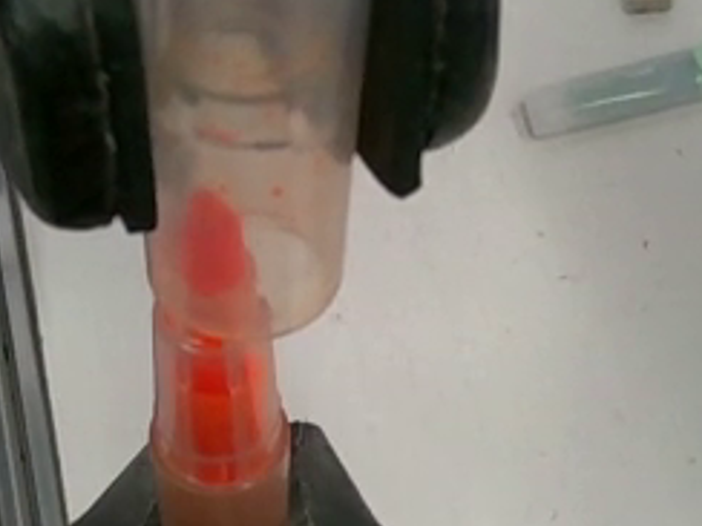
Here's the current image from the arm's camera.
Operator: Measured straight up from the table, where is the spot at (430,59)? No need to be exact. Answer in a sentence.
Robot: Its height is 38 centimeters.
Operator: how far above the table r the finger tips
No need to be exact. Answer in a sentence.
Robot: I'd estimate 29 centimeters.
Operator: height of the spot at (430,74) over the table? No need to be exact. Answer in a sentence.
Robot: It's 38 centimeters up.
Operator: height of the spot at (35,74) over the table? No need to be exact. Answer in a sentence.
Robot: It's 39 centimeters up.
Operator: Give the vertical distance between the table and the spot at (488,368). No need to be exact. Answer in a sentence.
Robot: It's 0 centimeters up.
